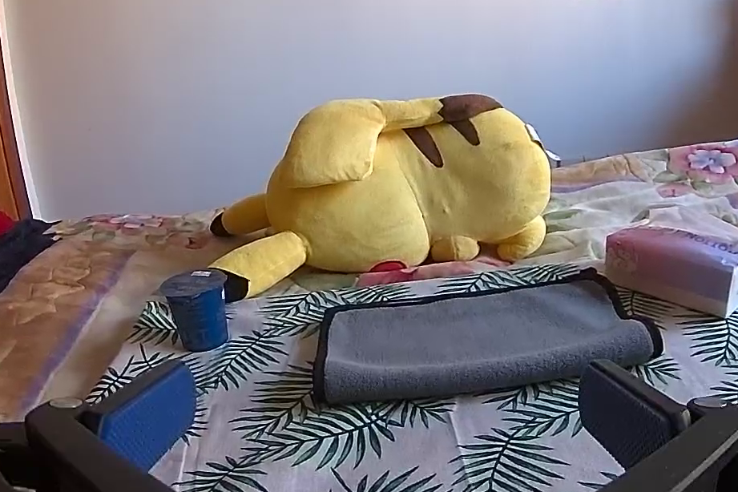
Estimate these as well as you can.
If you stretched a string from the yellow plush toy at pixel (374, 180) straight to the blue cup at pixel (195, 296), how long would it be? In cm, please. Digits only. 27.8
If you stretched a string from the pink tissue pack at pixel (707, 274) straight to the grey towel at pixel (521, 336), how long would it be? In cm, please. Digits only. 19.0
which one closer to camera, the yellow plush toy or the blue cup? blue cup
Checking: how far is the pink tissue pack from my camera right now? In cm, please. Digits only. 50.0
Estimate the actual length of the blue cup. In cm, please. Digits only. 7.6
